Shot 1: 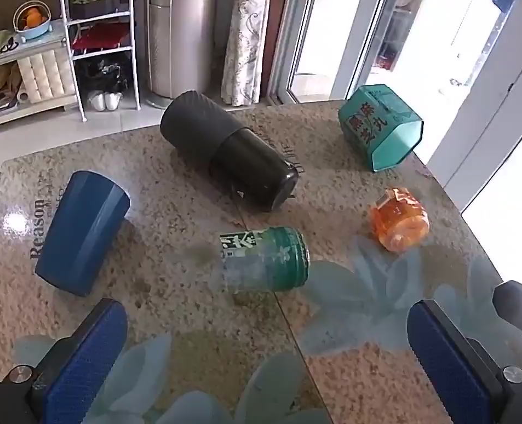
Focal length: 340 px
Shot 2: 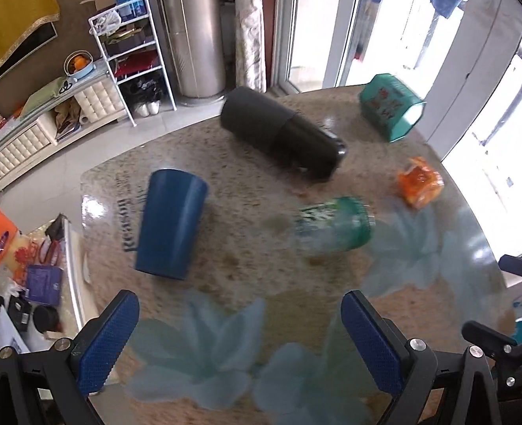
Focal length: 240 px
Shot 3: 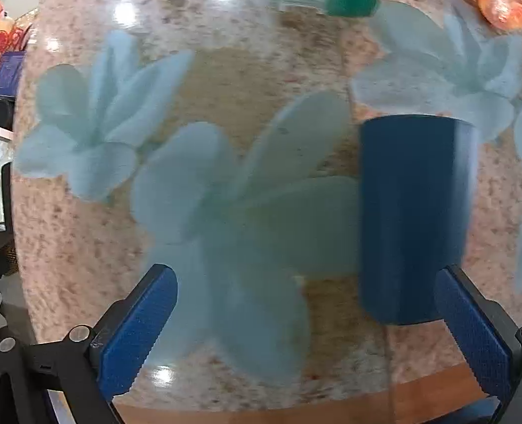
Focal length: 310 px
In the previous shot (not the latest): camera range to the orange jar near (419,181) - 29.5 centimetres
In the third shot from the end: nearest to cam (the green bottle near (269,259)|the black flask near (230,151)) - the green bottle
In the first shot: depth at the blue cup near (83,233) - 29.7 centimetres
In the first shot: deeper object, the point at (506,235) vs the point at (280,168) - the point at (506,235)
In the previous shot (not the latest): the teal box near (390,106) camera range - 33.9 centimetres
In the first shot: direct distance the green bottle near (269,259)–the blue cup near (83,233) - 18.4 centimetres
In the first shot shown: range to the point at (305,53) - 167.1 centimetres
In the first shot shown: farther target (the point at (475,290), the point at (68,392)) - the point at (475,290)
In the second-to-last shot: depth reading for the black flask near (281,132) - 30.0 centimetres
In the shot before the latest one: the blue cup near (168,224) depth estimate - 24.6 centimetres
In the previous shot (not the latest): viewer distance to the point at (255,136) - 31.9 centimetres
